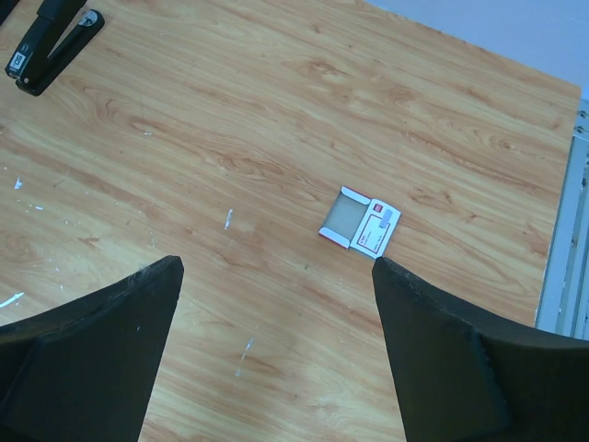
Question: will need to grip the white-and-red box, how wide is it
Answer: Around 7.6 cm, I'd say.

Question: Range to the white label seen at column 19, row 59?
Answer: Looks like 43.4 cm.

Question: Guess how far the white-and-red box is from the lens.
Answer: About 42.5 cm.

